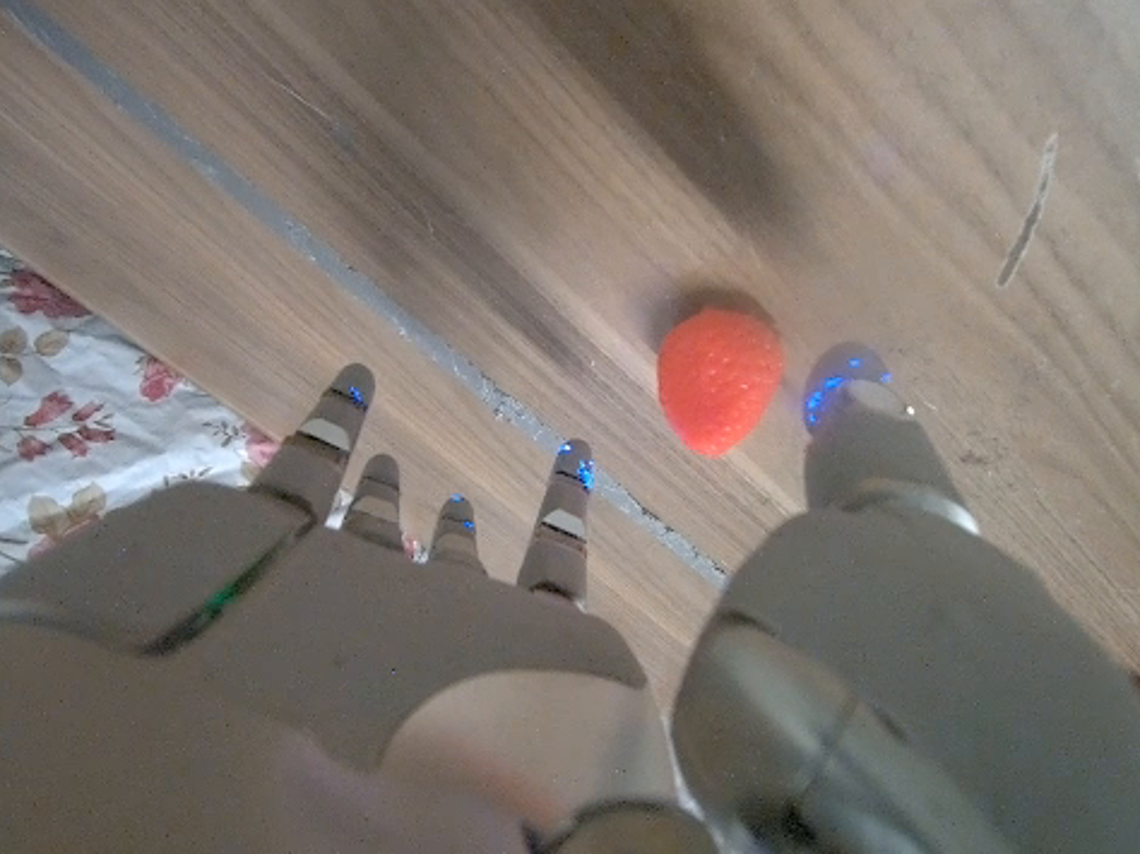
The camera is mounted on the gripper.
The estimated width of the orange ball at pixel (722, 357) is 4 cm.
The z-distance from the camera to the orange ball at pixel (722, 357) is 17 cm.
